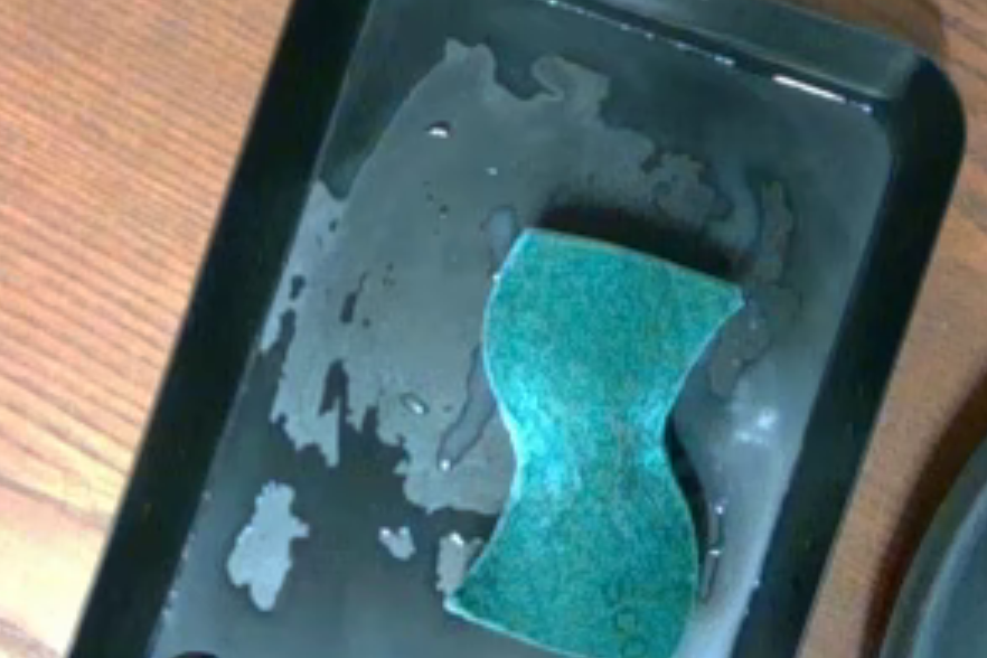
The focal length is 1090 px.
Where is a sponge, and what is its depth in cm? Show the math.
Position in the image: (605, 317)
Opposite edges: (561, 651), (622, 249)
Apparent size = sqrt((622 - 561)**2 + (651 - 249)**2) = 407 px
Real size ~ 11.2 cm
Depth = focal length * real size / apparent size = 1090 * 11.2 / 407 = 30.0 cm
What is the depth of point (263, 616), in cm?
32.8
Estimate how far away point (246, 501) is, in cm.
32.9
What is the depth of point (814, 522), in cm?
32.3
